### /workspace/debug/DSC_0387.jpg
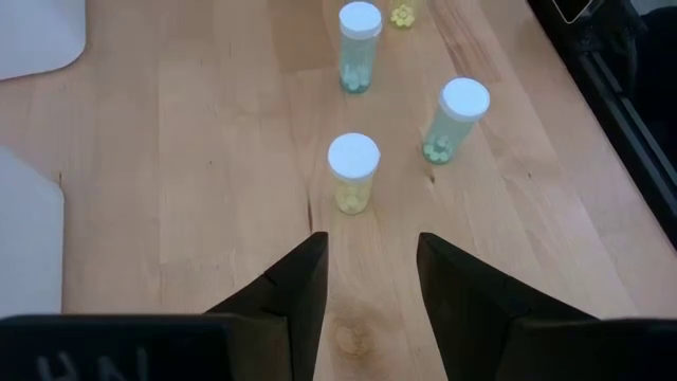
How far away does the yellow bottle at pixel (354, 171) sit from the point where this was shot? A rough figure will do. about 178 mm
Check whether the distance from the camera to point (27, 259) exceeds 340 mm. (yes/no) no
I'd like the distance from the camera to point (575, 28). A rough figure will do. about 294 mm
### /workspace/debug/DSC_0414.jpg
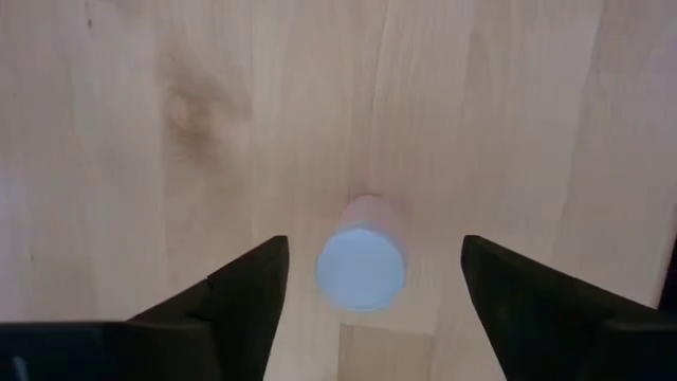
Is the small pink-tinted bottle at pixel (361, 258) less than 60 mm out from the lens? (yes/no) no
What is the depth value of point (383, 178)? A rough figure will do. about 158 mm
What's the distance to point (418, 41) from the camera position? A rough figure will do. about 146 mm
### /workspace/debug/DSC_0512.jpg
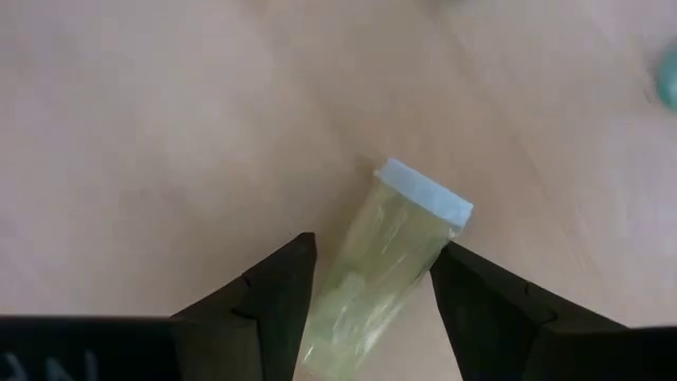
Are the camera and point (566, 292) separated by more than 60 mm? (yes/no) yes
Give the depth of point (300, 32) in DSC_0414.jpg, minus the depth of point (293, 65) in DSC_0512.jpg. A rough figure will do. 56 mm
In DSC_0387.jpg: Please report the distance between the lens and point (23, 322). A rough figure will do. about 36 mm
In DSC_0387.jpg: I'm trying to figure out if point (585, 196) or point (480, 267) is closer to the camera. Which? point (480, 267)
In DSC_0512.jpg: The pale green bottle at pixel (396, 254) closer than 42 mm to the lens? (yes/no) no
